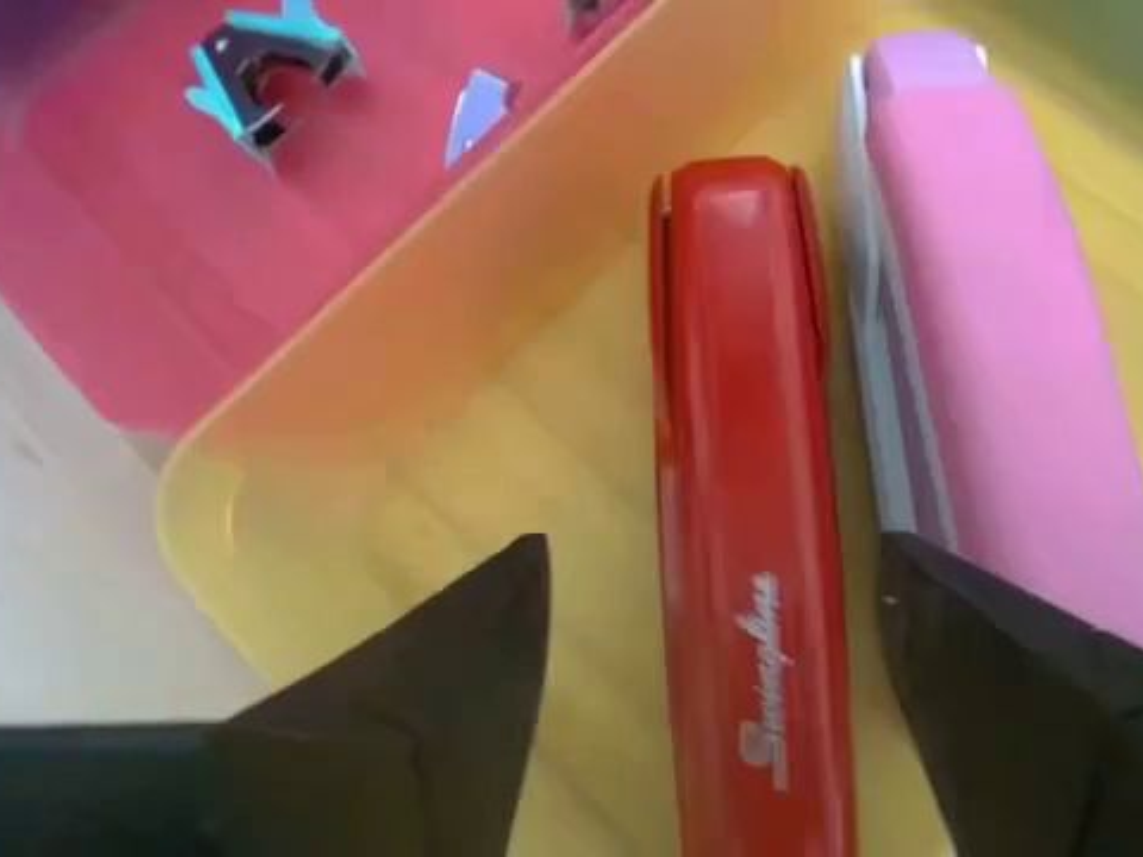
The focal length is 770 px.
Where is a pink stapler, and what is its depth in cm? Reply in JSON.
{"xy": [1010, 477], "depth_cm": 13.3}
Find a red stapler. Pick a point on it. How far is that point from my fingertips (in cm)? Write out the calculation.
Where the fingertips would meet: pixel (721, 566), depth ~ 10.9 cm
Red stapler: pixel (739, 286), depth ~ 16.7 cm
Forward = object depth - fingertip depth = 16.7 - 10.9 = 5.8 cm
Right of the fingertips ~ 1.0 cm
Down from the fingertips ~ -5.0 cm
Distance = sqrt(forward**2 + right**2 + down**2) = sqrt(5.8**2 + 1.0**2 + (-5.0)**2) = 7.7 cm
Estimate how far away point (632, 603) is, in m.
0.204
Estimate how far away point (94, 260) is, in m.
0.239
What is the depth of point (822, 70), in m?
0.225
